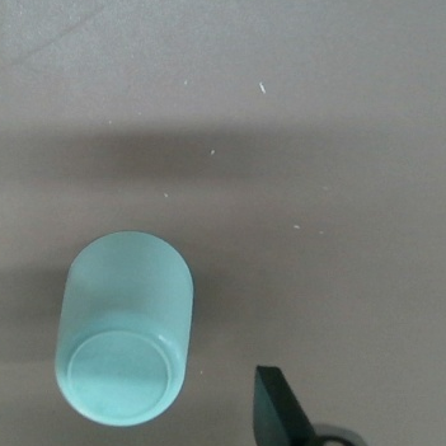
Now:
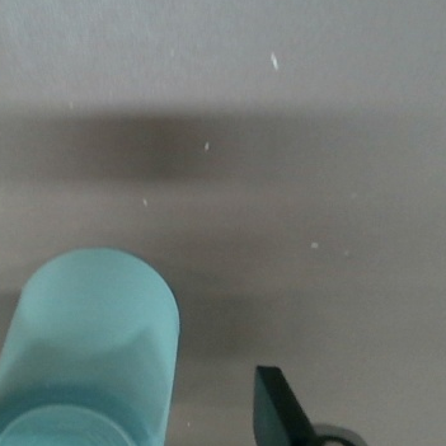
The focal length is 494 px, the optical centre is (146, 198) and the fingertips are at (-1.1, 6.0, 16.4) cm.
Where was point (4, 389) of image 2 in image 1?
[71, 326]
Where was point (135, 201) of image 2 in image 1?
[158, 195]
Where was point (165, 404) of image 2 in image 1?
[186, 344]
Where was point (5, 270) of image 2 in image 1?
[55, 249]
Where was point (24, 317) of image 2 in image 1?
[78, 279]
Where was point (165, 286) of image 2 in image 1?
[182, 259]
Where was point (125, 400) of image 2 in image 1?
[160, 329]
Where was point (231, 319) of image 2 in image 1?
[233, 286]
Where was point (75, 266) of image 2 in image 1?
[115, 244]
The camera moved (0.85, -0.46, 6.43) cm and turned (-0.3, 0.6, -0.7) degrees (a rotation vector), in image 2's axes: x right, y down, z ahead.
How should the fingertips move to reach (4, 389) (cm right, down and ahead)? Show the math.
Match in image 1: (71, 326)
Lens distortion: small
Without the rotation = (71, 326) rotated by (0.3, -0.6, 0.7) degrees = (64, 322)
Shift in y = 322 − 389 = -67 px
Pixels from centre = 322 − 198 = 124 px
Depth = (focal length × move down − pixels from centre × move ahead) / shift = (494 × (-0.46) − 124 × 6.43) / (-67) = (-227.24 − 797.32) / (-67) = -1024.56 / (-67) = 15.3 cm
Right of the camera = (x − centre x) × depth / focal length = (4 − 146) × 15.3 / 494 = -4.4 cm
Down from the camera = (y − centre y) × depth / focal length = (389 − 198) × 15.3 / 494 = 5.9 cm
From the fingertips = (right, down, depth) − fingertips = (-4.4, 5.9, 15.3) − (-1.1, 6.0, 16.4) = (-3.3, -0.1, -1.1) cm
Between the fingers? maybe
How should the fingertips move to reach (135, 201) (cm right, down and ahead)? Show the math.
Match in image 1: (158, 195)
Lens distortion: small
Without the rotation = (158, 195) rotated by (0.3, -0.6, 0.7) degrees = (153, 193)
Shift in x = 153 − 135 = 18 px
Pixels from centre = 153 − 146 = 7 px
Depth = (focal length × move right − pixels from centre × move ahead) / shift = (494 × 0.85 − 7 × 6.43) / 18 = (419.9 − 45.01) / 18 = 374.89 / 18 = 20.8 cm
Right of the camera = (x − centre x) × depth / focal length = (135 − 146) × 20.8 / 494 = -0.5 cm
Down from the camera = (y − centre y) × depth / focal length = (201 − 198) × 20.8 / 494 = 0.1 cm
From the fingertips = (right, down, depth) − fingertips = (-0.5, 0.1, 20.8) − (-1.1, 6.0, 16.4) = (0.6, -5.9, 4.4) cm
Between the fingers? no
